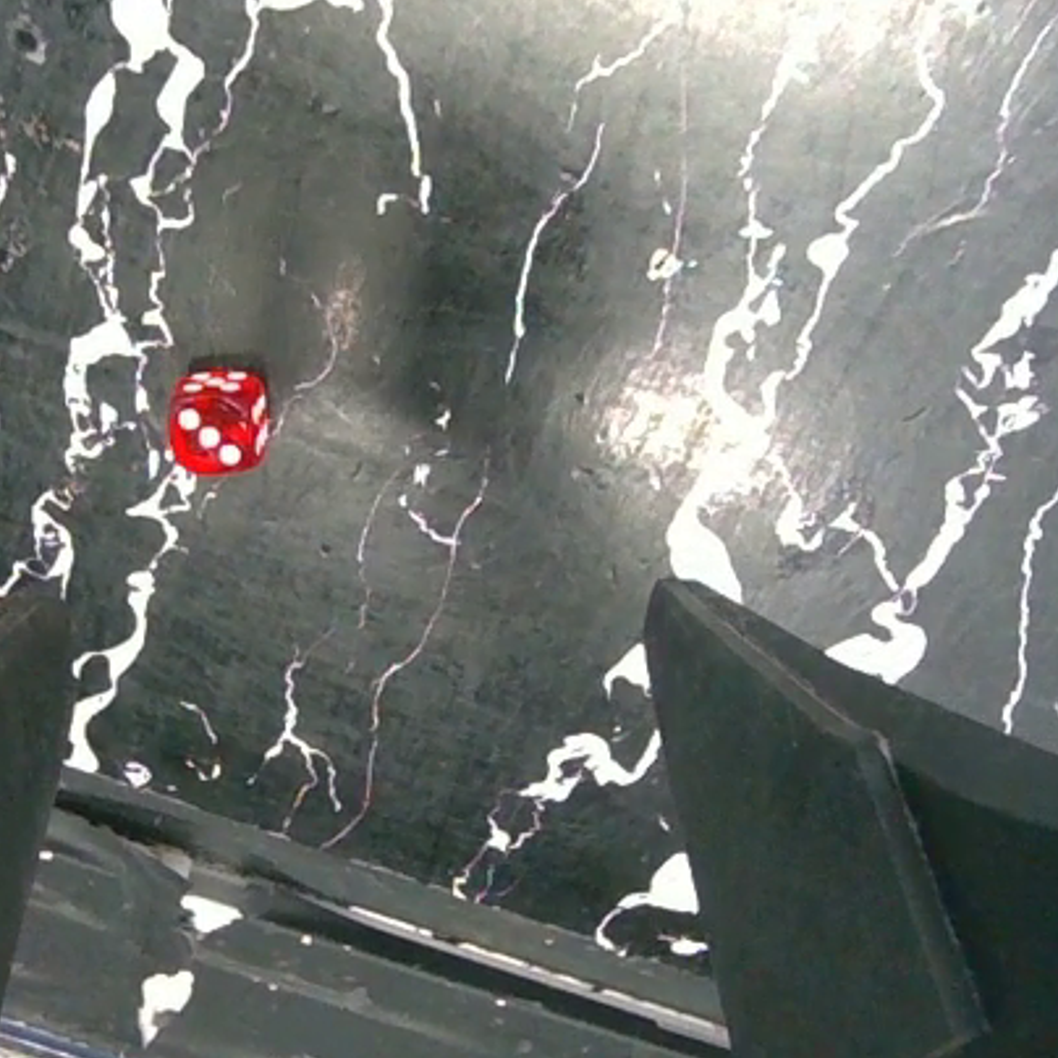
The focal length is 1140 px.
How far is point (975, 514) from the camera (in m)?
0.239
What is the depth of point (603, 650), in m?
0.257
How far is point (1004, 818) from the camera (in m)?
0.068
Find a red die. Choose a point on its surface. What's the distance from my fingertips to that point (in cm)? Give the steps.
Where the fingertips would meet: at (316, 592), depth: about 14.9 cm
Red die: at (216, 412), depth: about 22.9 cm
Ahead = object depth - fingertip depth = 22.9 - 14.9 = 8.0 cm
Right of the fingertips: about -2.4 cm
Down from the fingertips: about -2.7 cm
Straight-line distance = sqrt(ahead^2 + right^2 + down^2) = sqrt(8.0^2 + (-2.4)^2 + (-2.7)^2) = 8.8 cm
